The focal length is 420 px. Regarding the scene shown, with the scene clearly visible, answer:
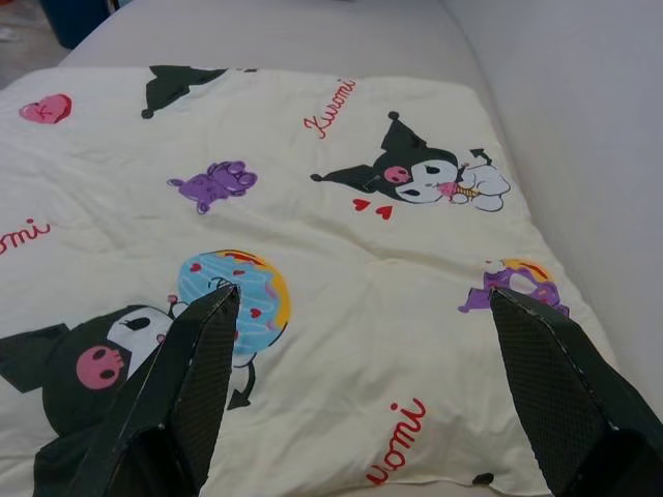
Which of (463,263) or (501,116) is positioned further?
(501,116)

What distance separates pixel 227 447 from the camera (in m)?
0.385

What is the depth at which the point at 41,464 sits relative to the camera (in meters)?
0.359

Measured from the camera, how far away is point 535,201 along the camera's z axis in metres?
0.691

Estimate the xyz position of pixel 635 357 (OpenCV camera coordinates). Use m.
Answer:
(0.329, 0.118, 0.458)

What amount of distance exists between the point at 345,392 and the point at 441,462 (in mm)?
110

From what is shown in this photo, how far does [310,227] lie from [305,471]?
0.277 meters

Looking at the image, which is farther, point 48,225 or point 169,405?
point 48,225

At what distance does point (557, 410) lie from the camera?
8.0 cm

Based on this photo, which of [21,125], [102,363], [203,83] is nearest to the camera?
[102,363]

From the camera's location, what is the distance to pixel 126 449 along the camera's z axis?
0.061 metres

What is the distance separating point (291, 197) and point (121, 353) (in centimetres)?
27.6

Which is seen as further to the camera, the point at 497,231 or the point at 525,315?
the point at 497,231

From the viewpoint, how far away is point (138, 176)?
0.564m

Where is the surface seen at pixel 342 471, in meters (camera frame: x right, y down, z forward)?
(0.009, 0.202, 0.382)

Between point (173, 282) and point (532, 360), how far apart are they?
42.8 cm

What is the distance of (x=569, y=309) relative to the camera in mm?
469

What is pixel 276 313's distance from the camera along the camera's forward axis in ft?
1.479

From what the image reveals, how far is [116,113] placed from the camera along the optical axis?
0.636 m

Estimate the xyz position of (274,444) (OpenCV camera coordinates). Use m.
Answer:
(-0.054, 0.181, 0.389)

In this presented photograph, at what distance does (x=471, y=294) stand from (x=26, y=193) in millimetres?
553

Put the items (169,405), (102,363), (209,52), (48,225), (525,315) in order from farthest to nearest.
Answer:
(209,52), (48,225), (102,363), (525,315), (169,405)

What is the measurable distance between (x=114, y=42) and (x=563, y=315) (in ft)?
3.124
